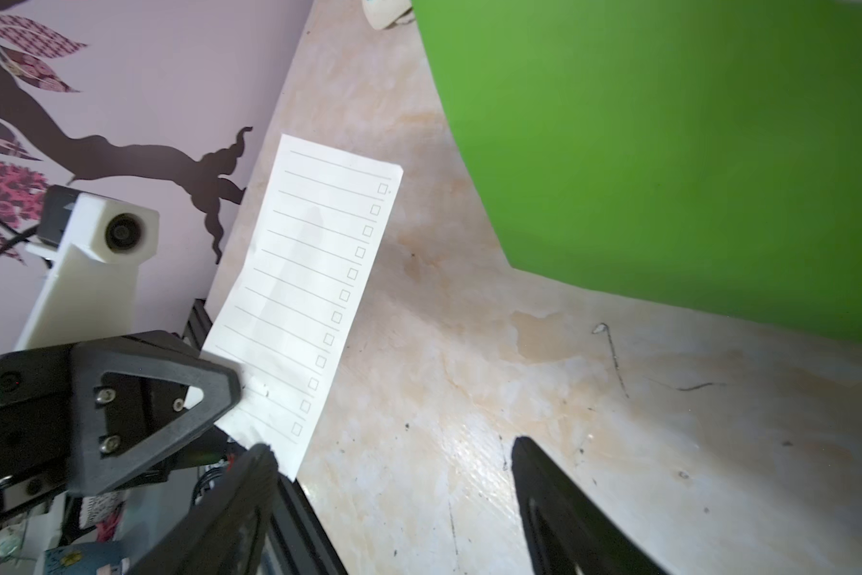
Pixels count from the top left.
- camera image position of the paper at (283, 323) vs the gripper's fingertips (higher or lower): Higher.
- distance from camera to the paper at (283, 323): 162 millimetres.
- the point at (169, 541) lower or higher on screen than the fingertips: Lower.
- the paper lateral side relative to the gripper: Left.
